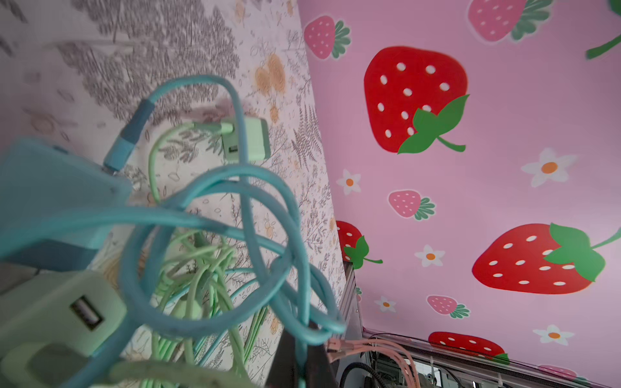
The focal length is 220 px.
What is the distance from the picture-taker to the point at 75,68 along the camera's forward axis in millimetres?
122

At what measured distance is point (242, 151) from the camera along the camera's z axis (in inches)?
7.81

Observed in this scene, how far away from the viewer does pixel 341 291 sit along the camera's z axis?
0.549 meters

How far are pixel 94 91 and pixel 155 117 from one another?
0.034 m

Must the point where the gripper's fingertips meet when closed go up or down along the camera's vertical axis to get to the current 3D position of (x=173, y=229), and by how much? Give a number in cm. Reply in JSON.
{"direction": "up", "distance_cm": 4.2}

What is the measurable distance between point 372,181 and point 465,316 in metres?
0.417

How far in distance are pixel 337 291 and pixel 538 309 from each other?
435 millimetres

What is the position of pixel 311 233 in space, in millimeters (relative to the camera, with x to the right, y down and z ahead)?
(19, 52, 397)

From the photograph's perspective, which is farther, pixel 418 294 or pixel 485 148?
pixel 418 294

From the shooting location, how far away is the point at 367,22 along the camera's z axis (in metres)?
0.381

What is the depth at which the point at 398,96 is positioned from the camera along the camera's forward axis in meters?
0.409

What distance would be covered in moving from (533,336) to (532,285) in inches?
5.93

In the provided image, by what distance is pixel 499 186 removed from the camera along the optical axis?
0.403 m

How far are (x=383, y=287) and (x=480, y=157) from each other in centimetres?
39.7

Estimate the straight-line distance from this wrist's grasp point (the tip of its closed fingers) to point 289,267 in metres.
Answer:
0.033

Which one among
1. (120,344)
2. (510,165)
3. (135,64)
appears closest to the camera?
(120,344)

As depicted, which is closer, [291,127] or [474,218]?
[291,127]

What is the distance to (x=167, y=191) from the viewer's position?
167 millimetres

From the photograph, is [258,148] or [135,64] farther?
[258,148]

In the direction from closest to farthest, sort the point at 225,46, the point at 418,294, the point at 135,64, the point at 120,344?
the point at 120,344 → the point at 135,64 → the point at 225,46 → the point at 418,294

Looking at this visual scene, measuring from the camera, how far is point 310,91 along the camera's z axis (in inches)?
15.60

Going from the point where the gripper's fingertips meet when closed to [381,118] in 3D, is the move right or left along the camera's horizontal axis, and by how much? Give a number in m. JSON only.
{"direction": "right", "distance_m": 0.163}

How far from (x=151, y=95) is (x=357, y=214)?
0.489 m

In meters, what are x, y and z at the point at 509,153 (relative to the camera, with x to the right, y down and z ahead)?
(0.362, -0.082, 0.375)

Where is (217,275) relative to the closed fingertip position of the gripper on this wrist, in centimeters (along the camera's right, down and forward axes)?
(-7.2, 0.8, 9.4)

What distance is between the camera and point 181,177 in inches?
6.96

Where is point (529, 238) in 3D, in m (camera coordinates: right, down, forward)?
(0.443, 0.062, 0.418)
